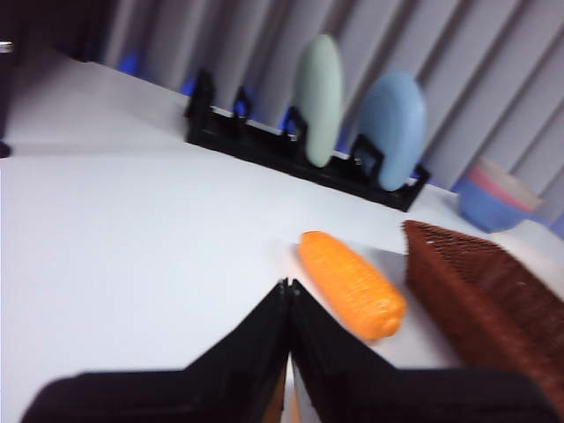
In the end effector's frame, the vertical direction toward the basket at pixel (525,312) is down.
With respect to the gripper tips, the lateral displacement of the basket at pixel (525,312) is 26.3 centimetres right.
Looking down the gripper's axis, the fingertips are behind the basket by 26.5 centimetres.
